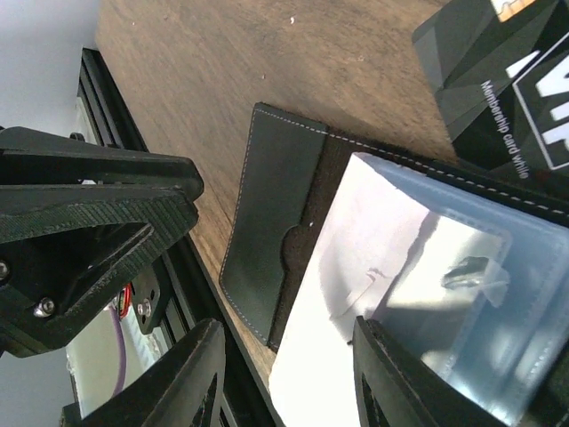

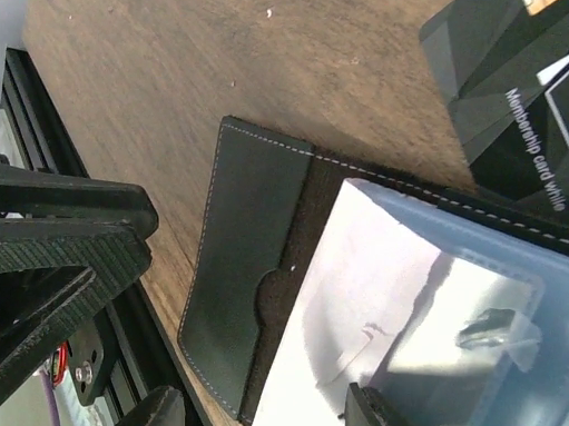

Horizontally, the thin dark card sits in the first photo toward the right.
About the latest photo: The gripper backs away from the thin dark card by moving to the left.
